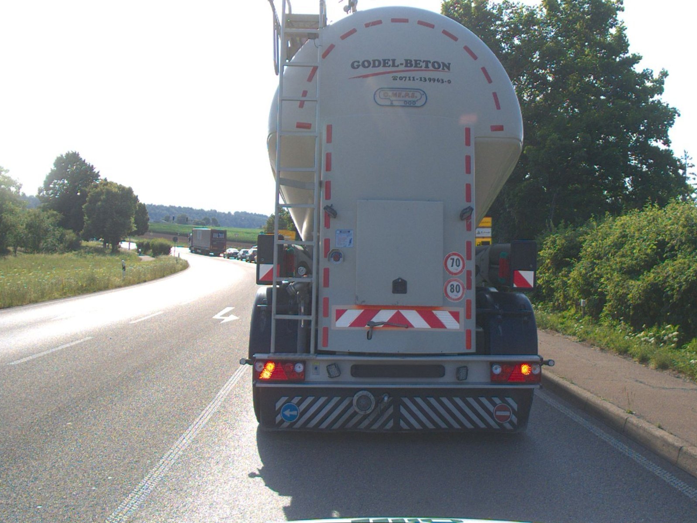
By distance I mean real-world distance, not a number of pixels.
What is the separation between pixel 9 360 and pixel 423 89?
7317 mm

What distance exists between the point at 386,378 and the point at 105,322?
37.6ft

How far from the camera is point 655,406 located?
6.88 metres

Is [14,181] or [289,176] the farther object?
[14,181]

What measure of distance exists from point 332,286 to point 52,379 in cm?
456

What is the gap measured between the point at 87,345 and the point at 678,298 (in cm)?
956

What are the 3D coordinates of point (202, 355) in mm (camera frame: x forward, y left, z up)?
(10973, 2257, -1393)

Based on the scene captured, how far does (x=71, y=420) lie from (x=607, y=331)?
380 inches

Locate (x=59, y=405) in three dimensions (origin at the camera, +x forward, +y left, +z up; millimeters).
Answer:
(7257, 2943, -1395)

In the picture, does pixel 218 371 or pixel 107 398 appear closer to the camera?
pixel 107 398

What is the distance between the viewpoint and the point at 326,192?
5.79 meters

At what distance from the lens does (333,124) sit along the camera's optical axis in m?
6.12

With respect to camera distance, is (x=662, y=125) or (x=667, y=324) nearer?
(x=667, y=324)

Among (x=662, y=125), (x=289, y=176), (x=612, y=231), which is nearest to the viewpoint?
(x=289, y=176)

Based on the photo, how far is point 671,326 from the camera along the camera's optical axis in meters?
9.47

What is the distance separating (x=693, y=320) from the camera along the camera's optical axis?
10824 mm

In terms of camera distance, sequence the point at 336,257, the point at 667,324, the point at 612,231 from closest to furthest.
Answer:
1. the point at 336,257
2. the point at 667,324
3. the point at 612,231

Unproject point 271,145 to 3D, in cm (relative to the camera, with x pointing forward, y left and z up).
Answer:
(590, 64, 92)

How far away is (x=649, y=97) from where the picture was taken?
28.3m

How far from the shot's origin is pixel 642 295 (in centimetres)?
1173

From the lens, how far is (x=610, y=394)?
24.6ft

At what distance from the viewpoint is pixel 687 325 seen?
1110cm

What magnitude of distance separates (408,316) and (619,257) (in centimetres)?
921
